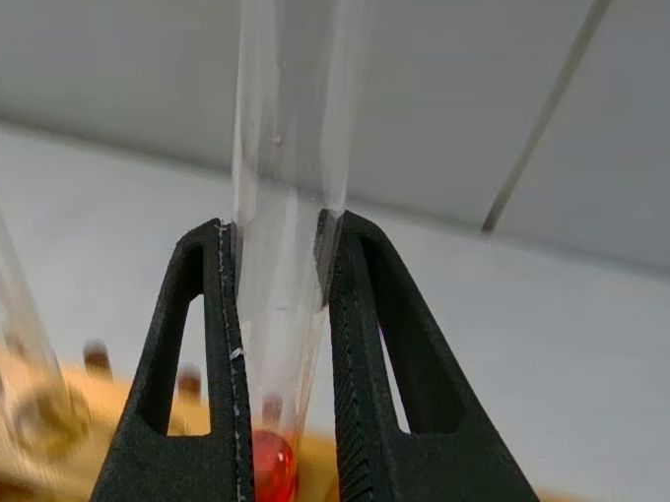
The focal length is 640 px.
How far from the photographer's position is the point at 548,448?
0.291 m

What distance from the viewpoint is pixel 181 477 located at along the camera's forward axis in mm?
83

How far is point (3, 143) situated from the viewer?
0.361 meters

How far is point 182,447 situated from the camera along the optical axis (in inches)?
3.45

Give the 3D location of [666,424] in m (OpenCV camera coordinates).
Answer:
(0.144, 0.077, 0.309)

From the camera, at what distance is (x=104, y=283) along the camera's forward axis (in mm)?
307

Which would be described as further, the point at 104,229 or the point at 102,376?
the point at 104,229

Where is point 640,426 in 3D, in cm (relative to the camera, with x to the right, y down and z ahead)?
(13.3, 7.8, 30.7)

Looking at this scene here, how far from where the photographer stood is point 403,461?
88mm

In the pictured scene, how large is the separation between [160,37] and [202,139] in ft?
0.205

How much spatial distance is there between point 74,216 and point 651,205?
291 mm

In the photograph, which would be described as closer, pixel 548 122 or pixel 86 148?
pixel 548 122

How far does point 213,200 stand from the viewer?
0.356 metres

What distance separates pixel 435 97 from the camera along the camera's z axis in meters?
0.311

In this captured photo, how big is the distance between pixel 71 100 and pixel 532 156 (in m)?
0.247

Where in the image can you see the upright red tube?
(283,316)

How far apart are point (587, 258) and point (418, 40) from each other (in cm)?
15.8

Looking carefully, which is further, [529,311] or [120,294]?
[529,311]
